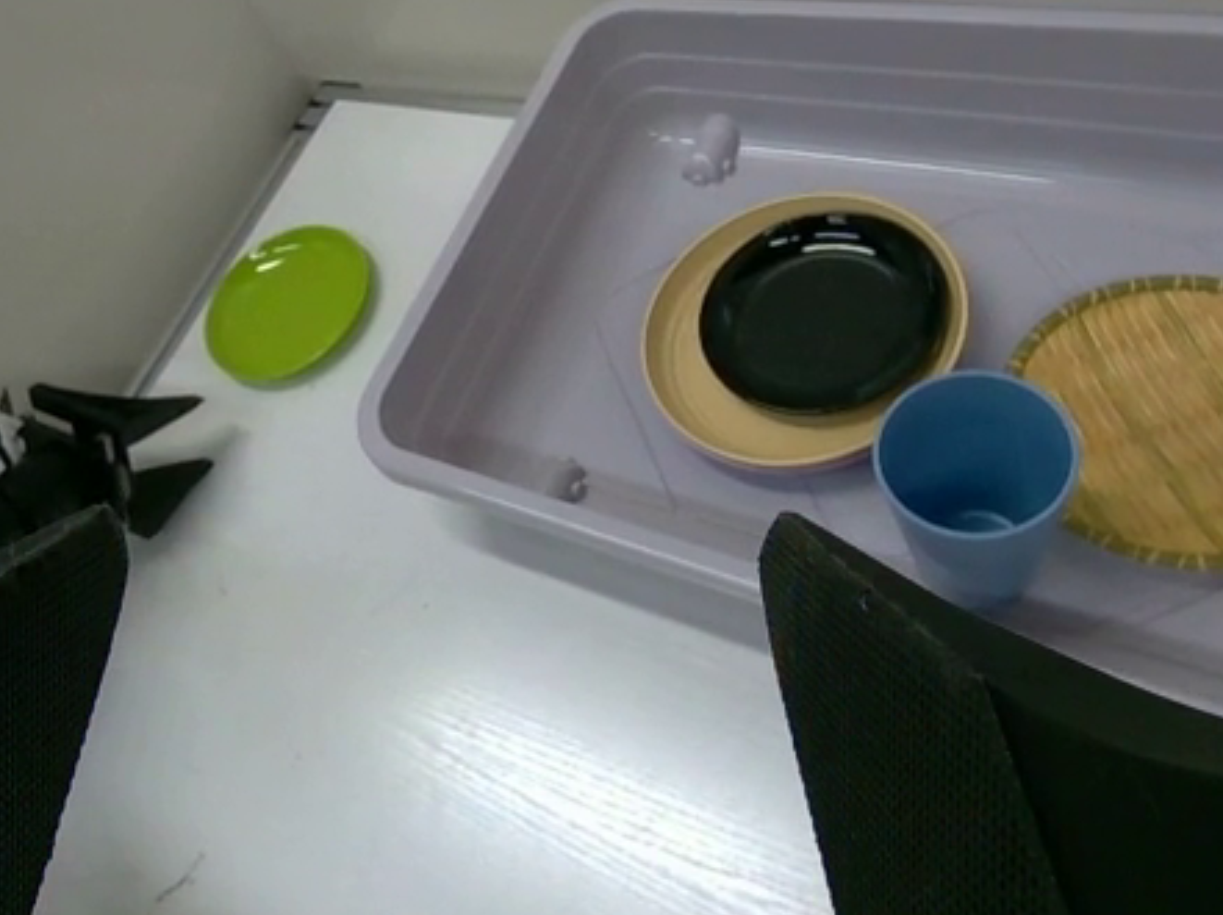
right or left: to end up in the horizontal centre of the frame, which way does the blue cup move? left
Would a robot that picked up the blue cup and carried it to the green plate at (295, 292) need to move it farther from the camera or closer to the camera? farther
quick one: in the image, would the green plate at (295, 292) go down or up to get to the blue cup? down
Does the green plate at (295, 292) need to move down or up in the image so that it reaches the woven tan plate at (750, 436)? down
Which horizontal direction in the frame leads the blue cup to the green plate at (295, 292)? left
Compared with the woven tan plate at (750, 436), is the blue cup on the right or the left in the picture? right
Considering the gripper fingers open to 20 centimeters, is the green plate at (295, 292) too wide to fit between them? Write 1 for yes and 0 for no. 0
